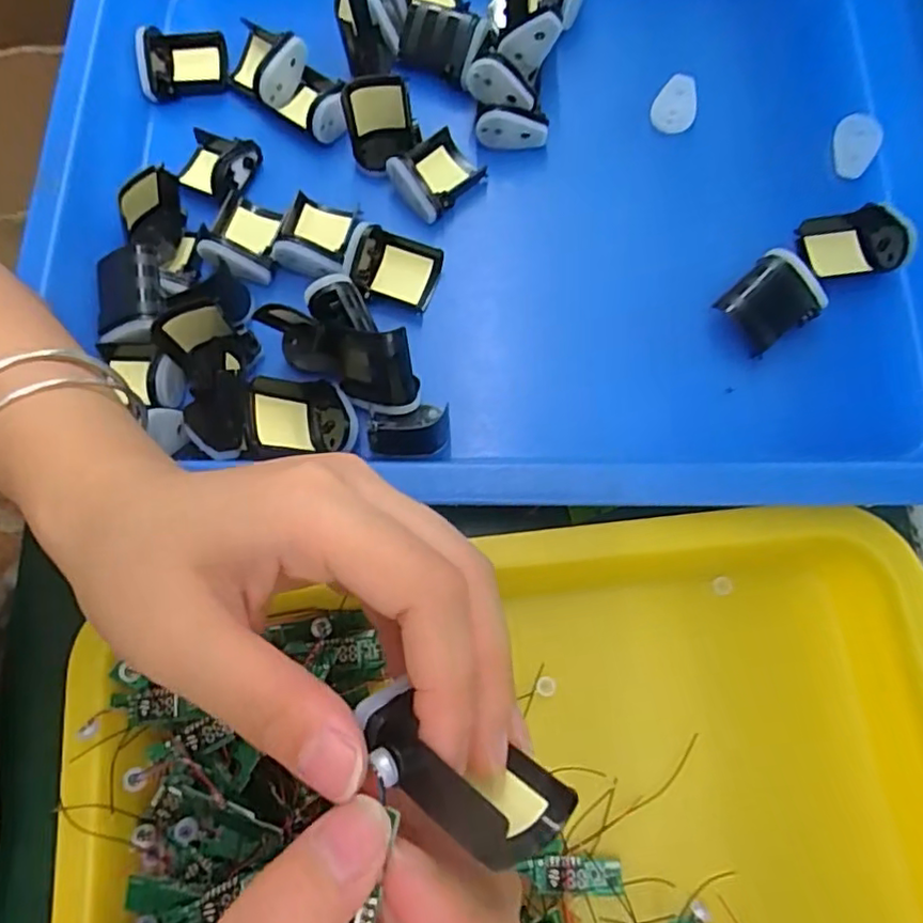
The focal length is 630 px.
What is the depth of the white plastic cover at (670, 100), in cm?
33.0
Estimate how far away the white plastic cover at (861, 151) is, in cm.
32.0
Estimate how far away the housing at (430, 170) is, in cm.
31.7
